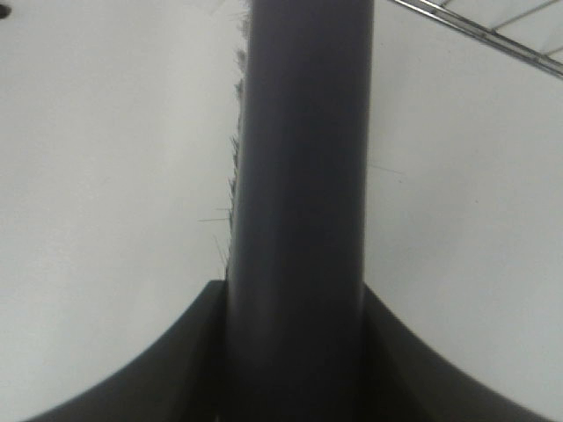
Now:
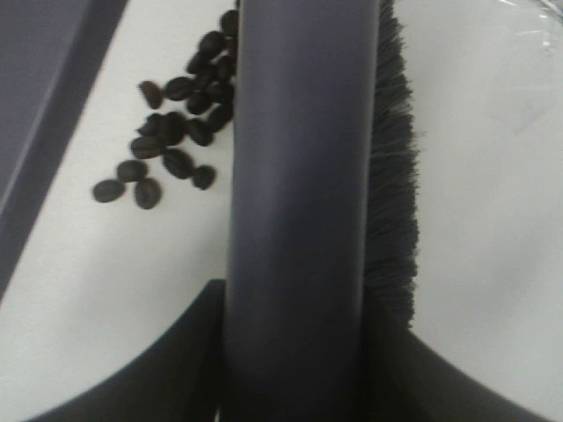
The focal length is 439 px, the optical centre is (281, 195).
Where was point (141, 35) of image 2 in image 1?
out of view
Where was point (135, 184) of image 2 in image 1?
out of view
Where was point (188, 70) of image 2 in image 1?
out of view
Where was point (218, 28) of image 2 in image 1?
out of view
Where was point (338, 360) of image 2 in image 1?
on the gripper
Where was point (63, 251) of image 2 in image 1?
out of view
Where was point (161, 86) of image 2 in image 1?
out of view
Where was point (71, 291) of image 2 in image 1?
out of view
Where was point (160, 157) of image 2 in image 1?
out of view
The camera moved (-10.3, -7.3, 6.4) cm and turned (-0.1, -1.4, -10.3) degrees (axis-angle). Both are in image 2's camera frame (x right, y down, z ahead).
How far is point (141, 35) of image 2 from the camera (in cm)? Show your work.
Match in image 1: out of view, so can't triangulate
Depth: about 14.3 cm
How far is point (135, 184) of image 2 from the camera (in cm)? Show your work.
Match in image 1: out of view, so can't triangulate
Depth: about 14.6 cm
